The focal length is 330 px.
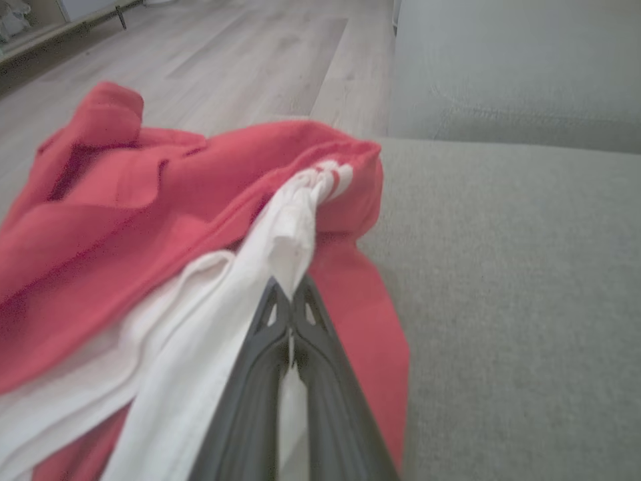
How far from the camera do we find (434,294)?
177 mm

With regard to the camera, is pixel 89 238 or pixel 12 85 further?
pixel 12 85

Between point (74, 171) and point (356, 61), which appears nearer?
point (74, 171)

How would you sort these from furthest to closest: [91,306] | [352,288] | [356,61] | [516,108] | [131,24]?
[131,24], [356,61], [516,108], [352,288], [91,306]

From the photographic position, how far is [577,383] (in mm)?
143

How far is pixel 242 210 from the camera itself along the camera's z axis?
12.0 cm

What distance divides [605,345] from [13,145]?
5.355 feet

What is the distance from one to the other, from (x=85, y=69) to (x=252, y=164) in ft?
6.847

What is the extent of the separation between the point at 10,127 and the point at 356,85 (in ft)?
4.641

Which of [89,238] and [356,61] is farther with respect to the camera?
[356,61]

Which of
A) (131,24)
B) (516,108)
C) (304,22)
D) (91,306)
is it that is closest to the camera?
(91,306)

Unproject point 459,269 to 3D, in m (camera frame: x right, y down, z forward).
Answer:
(0.077, 0.016, 0.189)

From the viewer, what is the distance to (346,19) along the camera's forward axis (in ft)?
6.560

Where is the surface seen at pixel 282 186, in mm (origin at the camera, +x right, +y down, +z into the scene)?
(-15, -20, 123)

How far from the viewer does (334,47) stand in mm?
1638

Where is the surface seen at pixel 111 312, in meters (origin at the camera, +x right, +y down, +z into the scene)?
(-0.071, 0.024, 0.103)

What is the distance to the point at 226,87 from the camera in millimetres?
1343

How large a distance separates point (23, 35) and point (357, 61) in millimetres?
1777

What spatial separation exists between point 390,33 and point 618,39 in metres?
1.513

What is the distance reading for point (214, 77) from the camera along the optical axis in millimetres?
1430

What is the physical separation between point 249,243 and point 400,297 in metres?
0.098

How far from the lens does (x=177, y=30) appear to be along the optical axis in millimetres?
2018

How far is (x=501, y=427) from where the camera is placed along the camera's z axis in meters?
0.132
